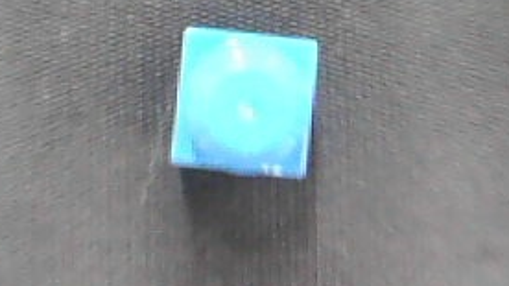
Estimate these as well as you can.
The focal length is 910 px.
[INFO] the blue block located at (x=244, y=83) aperture needed: 3 cm.
[INFO] the blue block located at (x=244, y=83) depth (from camera): 22 cm.
